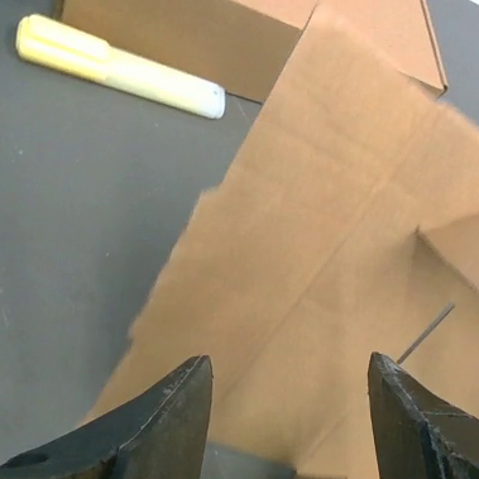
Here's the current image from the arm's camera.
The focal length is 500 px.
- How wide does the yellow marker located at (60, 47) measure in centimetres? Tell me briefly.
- 2.1 centimetres, roughly.
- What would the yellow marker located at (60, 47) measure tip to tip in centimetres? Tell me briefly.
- Looks like 11.7 centimetres.
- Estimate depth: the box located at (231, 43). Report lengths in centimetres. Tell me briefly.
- About 29.9 centimetres.
